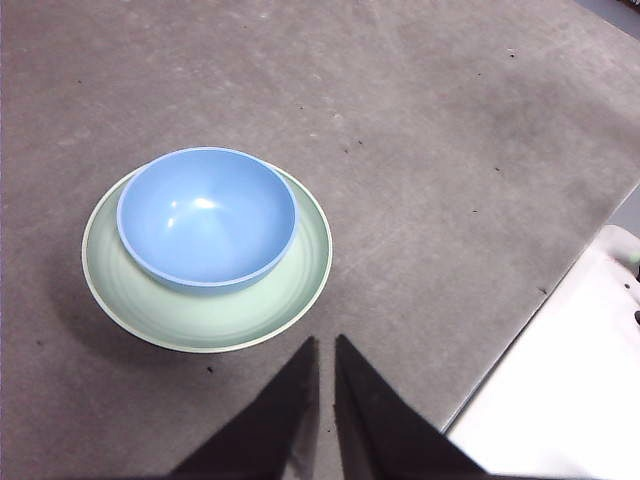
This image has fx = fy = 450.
Query: What is the distance between the camera and the bowl at pixel x=204, y=214, in centimeters?
Result: About 39.5 cm from the camera.
Query: What is the distance between the camera and pixel x=125, y=16, in centimeters?
Result: About 56.5 cm from the camera.
Query: What is the distance between the camera and pixel x=176, y=118, in centimeters?
Result: About 48.5 cm from the camera.
Query: What is the distance between the camera and pixel x=158, y=308, in centimeters?
Result: About 33.6 cm from the camera.
Query: What is the distance between the camera and pixel x=287, y=388, in centimeters?
Result: About 9.2 cm from the camera.
